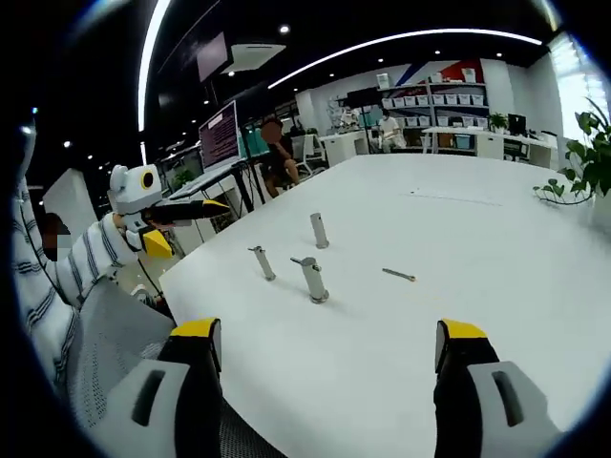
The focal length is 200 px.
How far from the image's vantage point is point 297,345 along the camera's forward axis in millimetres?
209

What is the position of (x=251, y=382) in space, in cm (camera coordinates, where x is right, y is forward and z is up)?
(-7.4, 17.2, -16.6)

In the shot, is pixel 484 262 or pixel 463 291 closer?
pixel 463 291

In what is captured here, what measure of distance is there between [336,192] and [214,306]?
0.484 meters

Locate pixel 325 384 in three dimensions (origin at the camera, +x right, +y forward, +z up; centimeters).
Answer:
(0.7, 16.1, -15.0)

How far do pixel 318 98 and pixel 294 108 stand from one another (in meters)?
0.819

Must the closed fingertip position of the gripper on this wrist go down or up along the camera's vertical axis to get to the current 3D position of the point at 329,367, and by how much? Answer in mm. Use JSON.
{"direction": "down", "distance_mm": 77}

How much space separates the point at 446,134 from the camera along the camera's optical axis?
368.8 centimetres

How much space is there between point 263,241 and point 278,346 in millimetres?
283

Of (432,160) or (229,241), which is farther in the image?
(432,160)

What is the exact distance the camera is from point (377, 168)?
789 millimetres

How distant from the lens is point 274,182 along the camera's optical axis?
233.2 cm

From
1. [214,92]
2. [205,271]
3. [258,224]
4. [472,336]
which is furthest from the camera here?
[214,92]

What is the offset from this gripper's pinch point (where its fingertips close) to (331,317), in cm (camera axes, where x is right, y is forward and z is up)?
(1.3, 11.2, -4.2)

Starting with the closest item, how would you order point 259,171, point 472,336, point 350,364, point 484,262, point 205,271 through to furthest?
point 472,336, point 350,364, point 484,262, point 205,271, point 259,171

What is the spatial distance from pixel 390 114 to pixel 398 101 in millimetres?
435

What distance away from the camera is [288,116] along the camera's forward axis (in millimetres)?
5430

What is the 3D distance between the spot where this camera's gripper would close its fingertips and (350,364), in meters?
0.093

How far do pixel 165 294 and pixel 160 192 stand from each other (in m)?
0.257

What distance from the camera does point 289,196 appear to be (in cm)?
72.2

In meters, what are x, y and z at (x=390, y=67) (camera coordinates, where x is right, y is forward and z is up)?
(1.968, 3.828, 4.505)

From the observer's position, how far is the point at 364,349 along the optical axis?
187 millimetres

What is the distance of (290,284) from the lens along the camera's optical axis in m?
0.309

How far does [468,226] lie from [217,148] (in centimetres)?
90.4

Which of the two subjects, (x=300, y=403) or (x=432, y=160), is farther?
(x=432, y=160)

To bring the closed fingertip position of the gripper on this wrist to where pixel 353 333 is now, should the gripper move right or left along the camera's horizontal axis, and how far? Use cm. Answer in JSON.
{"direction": "right", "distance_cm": 3.6}

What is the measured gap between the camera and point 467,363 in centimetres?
4.6
